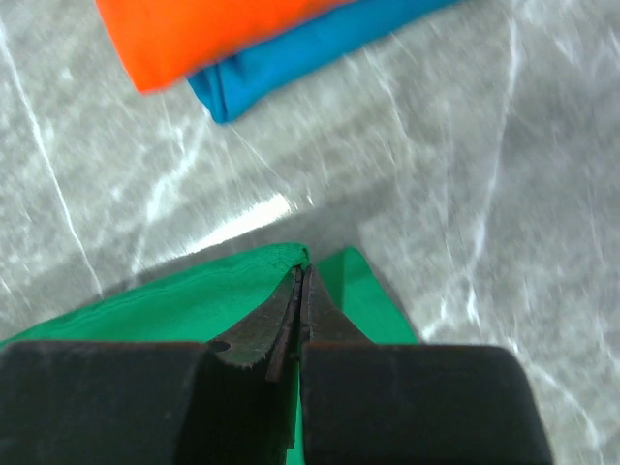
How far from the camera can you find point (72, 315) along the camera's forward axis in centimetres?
26.7

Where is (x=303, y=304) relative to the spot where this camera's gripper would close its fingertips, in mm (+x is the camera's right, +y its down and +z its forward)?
(1, 2, -43)

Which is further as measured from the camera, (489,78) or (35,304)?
(35,304)

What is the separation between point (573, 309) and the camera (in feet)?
0.694

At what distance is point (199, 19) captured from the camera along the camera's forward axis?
169 millimetres

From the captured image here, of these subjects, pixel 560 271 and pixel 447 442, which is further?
pixel 560 271

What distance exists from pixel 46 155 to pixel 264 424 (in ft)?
0.877

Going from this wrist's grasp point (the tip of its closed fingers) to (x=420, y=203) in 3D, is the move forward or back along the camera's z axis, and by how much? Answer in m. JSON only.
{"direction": "forward", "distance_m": 0.066}

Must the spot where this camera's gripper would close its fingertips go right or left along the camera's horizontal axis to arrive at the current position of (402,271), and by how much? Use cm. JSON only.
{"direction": "right", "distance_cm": 5.5}

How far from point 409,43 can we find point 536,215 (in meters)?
0.116

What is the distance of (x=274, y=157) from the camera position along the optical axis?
22.5 cm

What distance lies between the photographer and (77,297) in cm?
26.6

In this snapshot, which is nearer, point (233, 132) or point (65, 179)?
point (233, 132)

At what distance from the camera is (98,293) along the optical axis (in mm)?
262

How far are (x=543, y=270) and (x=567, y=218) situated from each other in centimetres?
3.1

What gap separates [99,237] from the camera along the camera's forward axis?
25.4 cm

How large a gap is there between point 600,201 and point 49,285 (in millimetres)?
351

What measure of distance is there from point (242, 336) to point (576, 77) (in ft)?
0.688

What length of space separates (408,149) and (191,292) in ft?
0.529

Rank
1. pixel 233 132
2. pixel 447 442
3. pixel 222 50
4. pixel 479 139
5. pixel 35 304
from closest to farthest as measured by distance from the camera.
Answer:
1. pixel 447 442
2. pixel 222 50
3. pixel 479 139
4. pixel 233 132
5. pixel 35 304

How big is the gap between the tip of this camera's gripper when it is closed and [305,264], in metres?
0.081

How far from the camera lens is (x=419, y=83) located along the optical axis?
20.4 centimetres

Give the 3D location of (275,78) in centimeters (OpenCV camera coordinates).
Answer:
(-2.2, -7.9, 19.7)

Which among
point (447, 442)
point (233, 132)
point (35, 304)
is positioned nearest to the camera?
point (447, 442)

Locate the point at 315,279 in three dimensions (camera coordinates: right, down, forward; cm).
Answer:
(-0.1, 1.7, 13.1)

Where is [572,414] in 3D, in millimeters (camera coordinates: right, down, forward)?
(150, 108, 222)

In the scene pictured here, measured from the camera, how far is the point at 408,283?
225 millimetres
